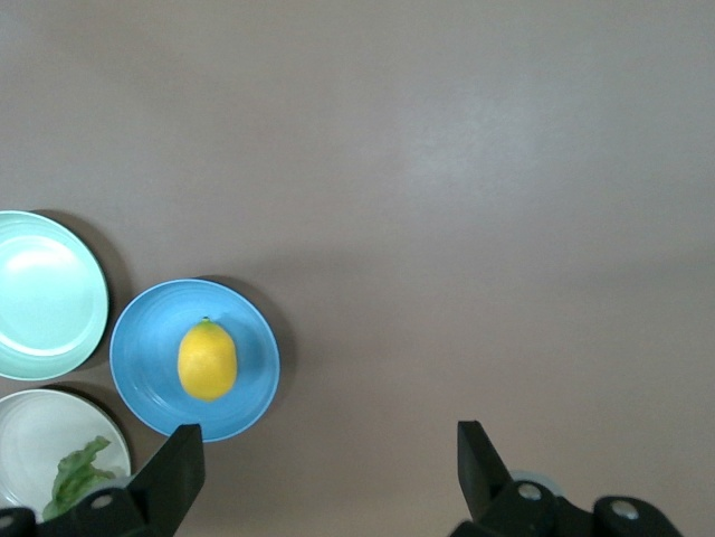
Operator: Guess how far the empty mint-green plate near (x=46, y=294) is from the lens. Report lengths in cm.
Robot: 50.6 cm
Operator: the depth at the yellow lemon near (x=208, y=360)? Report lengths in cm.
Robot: 45.4 cm
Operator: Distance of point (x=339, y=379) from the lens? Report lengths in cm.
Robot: 52.0 cm
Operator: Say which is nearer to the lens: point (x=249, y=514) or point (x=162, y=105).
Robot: point (x=162, y=105)
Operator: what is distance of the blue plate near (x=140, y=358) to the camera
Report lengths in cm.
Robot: 50.3 cm
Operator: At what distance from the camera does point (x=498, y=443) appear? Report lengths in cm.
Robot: 52.8 cm
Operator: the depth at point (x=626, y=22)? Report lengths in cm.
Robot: 45.3 cm
